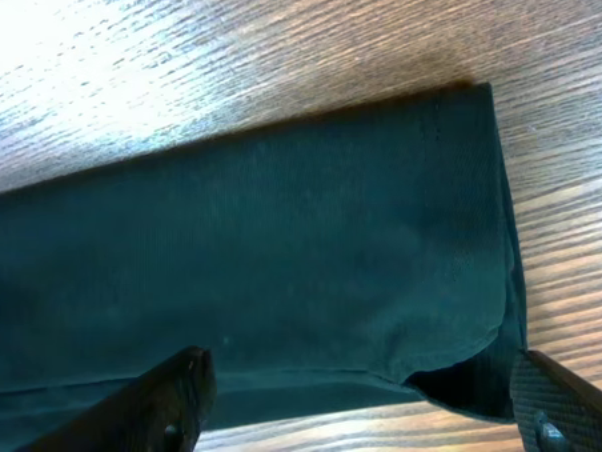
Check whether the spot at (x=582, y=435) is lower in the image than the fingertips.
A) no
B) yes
B
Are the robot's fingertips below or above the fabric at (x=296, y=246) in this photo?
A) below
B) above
A
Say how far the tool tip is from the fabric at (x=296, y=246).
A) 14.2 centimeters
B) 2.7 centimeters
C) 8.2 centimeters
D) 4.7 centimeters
C
